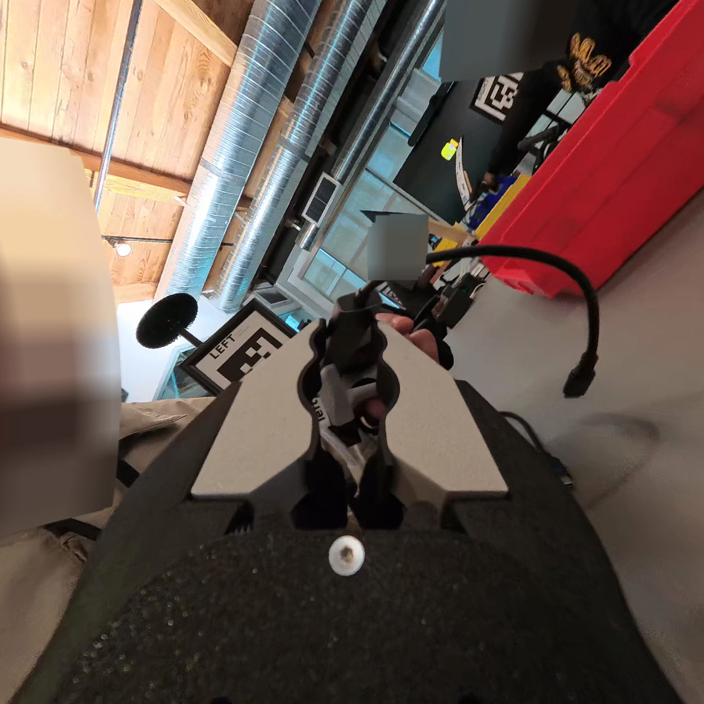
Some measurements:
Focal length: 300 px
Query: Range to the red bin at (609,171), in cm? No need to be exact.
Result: 25 cm
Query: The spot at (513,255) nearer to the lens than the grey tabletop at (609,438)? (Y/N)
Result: Y
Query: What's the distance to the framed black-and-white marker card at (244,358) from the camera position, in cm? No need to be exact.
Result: 72 cm
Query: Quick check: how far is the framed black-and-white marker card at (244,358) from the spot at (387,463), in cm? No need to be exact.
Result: 70 cm
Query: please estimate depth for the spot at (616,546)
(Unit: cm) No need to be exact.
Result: 13 cm
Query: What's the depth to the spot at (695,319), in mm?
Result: 167 mm
